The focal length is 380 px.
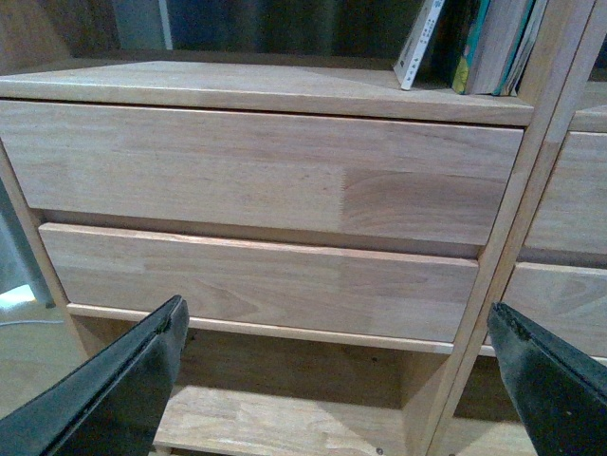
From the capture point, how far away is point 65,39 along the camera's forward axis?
521 millimetres

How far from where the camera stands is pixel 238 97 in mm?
370

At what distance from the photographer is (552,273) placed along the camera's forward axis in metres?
0.43

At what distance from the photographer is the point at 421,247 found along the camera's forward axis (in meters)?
0.45

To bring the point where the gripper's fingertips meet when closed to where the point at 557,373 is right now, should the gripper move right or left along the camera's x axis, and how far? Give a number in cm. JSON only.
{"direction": "right", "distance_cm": 4.4}

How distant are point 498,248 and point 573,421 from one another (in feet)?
1.27

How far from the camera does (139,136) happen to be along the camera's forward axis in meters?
0.40

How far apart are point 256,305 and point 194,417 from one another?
0.42 metres

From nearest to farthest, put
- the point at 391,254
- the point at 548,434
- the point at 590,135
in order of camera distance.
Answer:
the point at 548,434 < the point at 590,135 < the point at 391,254

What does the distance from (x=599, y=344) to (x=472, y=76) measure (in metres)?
0.38

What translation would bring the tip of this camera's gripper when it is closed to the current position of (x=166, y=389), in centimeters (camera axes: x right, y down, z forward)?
(-4.1, 1.6, -1.2)

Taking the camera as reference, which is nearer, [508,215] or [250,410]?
[508,215]

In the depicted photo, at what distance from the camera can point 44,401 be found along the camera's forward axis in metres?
0.06

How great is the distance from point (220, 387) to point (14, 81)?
68.5cm

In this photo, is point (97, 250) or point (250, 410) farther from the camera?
point (250, 410)

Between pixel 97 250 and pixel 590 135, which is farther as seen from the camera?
pixel 97 250

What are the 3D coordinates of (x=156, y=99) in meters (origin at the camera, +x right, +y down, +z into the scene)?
(-0.148, -0.135, 0.381)

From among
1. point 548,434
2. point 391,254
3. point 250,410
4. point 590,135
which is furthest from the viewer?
point 250,410

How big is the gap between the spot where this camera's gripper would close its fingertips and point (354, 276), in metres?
0.37

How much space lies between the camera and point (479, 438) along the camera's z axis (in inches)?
29.57

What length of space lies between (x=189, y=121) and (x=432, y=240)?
294 mm

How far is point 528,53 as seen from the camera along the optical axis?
1.166 feet

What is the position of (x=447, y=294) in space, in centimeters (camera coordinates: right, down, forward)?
(17.8, 7.6, 46.7)

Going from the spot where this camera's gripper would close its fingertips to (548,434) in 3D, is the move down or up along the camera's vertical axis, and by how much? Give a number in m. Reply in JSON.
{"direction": "down", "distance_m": 0.022}

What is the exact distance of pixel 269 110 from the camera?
37.9 centimetres

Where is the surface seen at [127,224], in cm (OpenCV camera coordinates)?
(-22.3, -1.1, 48.0)

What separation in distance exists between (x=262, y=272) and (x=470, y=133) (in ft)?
0.93
